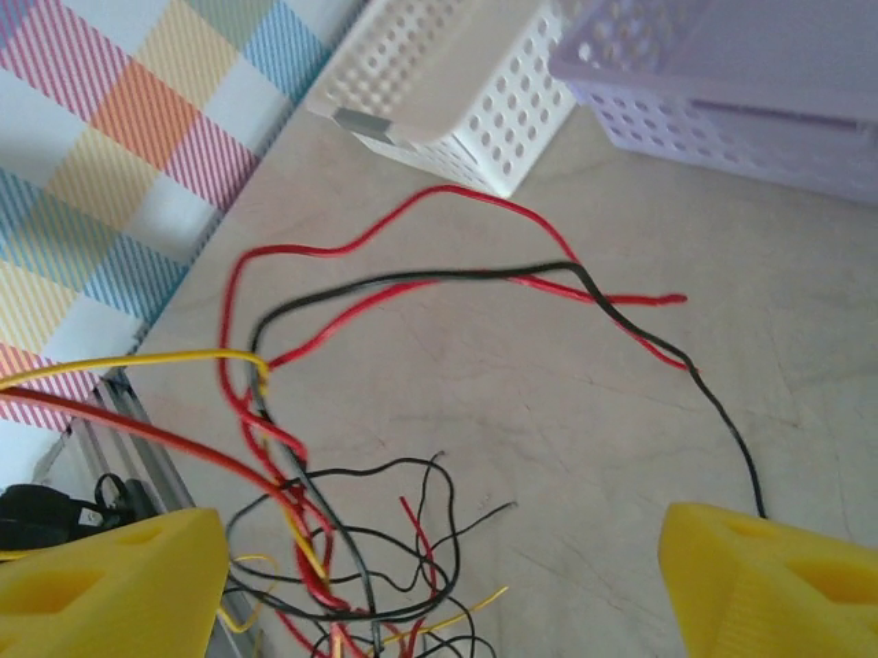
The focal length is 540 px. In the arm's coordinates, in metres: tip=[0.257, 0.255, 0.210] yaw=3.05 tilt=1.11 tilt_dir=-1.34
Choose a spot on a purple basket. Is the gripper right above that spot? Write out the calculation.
Purple basket: at (748, 88)
Going straight down, the gripper lands at: (684, 608)
Error right in the picture ≈ 0.089 m
Error up in the picture ≈ 0.182 m
Picture right, in the arm's axes = (cos(yaw), sin(yaw)) = (cos(3.05), sin(3.05)) = (-0.996, 0.091)
Picture up, in the arm's axes = (-sin(yaw), cos(yaw)) = (-0.091, -0.996)
Move = error right × picture right + error up × picture up = 0.089 × (-0.996, 0.091) + 0.182 × (-0.091, -0.996) = (-0.105, -0.173) m
Target = tip + move = (0.257, 0.255) + (-0.105, -0.173) = (0.152, 0.082) m
Distance to move = √((-0.105)² + (-0.173)²) = 0.202 m
Lined up (within 0.02 m)? 0.202 ≥ 0.02, so no
